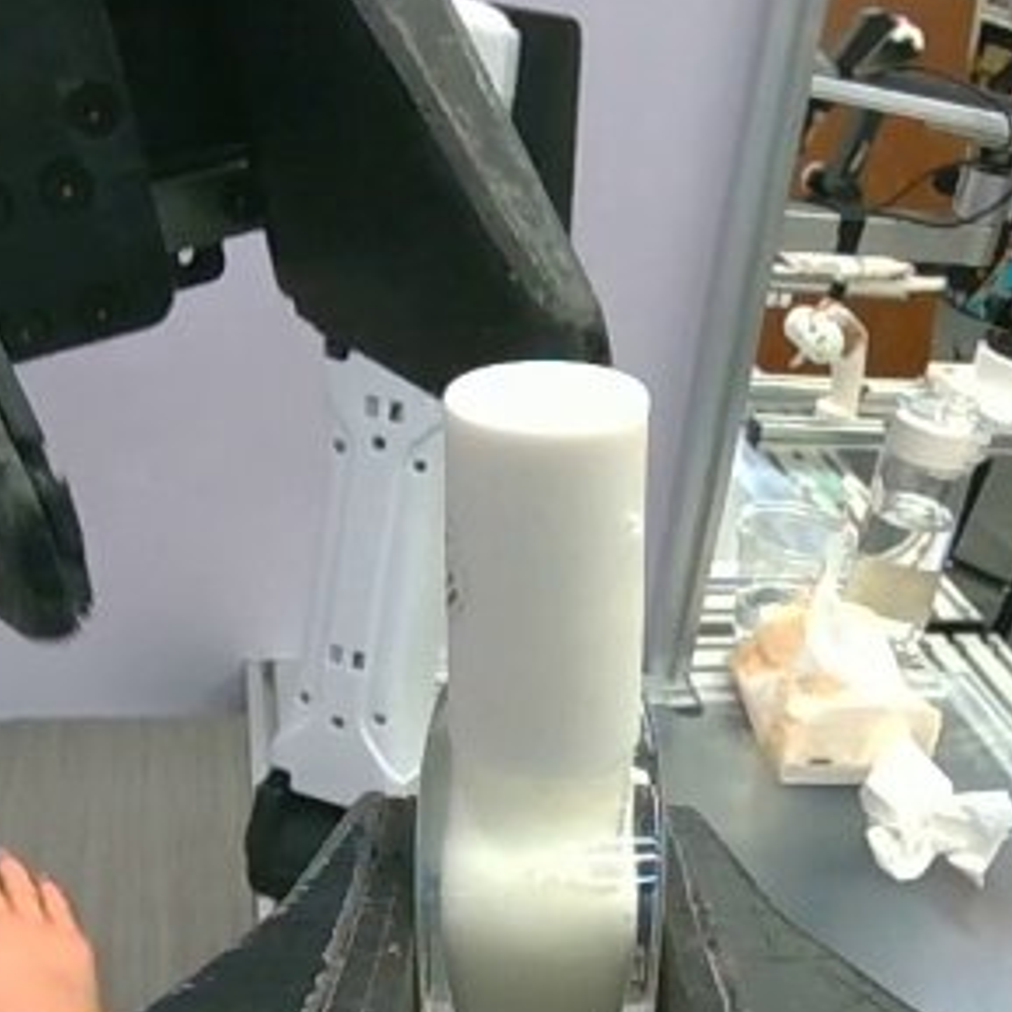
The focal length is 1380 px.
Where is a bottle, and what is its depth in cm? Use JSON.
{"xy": [936, 435], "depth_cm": 95.1}
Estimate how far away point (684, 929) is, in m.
0.105
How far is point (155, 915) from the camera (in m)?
0.722
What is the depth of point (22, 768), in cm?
81.2
